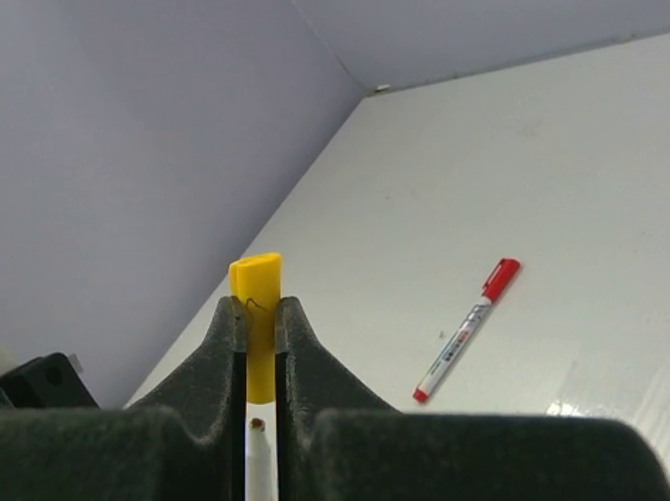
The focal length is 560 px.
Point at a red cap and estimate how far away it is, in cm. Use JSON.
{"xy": [504, 271], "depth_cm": 45.4}
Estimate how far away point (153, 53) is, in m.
0.786
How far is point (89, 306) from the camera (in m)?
0.779
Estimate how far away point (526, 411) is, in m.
0.372
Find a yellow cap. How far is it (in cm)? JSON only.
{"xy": [252, 275], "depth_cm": 14.0}
